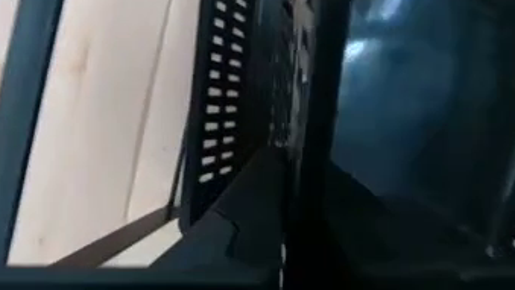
Prompt: Could you estimate how far the black basket @ <240, 78> is from the camera?
Response: around 23.6 cm

Prompt: How far do I shift left or right to line up with the black basket @ <240, 78>?
Response: left: 0.7 cm

